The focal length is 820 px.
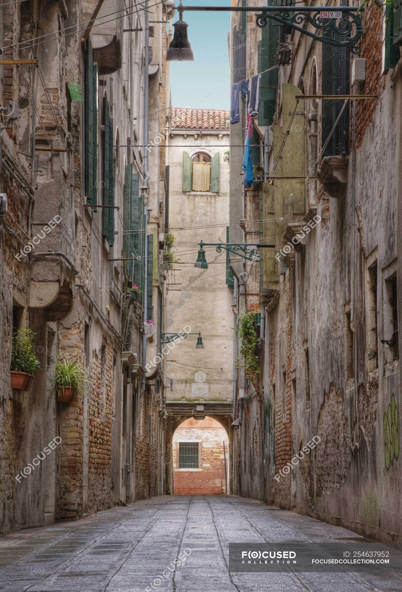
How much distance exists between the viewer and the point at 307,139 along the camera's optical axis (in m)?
13.1

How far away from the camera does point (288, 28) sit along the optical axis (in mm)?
14609

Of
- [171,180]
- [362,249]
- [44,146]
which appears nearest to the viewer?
[362,249]

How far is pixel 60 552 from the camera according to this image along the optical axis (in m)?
6.23

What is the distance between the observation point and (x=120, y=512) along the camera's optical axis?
13.1 m

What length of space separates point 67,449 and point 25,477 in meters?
2.27

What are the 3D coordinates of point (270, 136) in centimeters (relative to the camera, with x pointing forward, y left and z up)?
(1922, -163, 376)

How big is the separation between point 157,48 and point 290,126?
17.7 meters

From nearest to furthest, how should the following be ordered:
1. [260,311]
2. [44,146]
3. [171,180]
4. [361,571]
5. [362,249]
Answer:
1. [361,571]
2. [362,249]
3. [44,146]
4. [260,311]
5. [171,180]

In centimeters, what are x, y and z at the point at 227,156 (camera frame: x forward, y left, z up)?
(3997, -131, 684)

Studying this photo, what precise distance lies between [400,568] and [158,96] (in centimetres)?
2582

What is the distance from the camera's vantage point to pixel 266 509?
14625 millimetres

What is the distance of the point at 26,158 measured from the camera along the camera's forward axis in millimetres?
9227

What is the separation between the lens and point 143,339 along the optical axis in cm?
2359

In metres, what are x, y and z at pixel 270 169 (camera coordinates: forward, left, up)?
(18.92, -1.60, 2.94)

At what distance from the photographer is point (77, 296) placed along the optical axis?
11422 mm

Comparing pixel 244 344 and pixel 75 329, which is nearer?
pixel 75 329

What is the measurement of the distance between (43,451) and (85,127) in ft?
15.2

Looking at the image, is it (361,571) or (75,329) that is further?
(75,329)

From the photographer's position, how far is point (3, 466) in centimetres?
766

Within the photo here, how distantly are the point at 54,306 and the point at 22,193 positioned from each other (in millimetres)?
1512

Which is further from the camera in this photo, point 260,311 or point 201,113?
point 201,113

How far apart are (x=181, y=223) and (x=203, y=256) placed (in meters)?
16.9
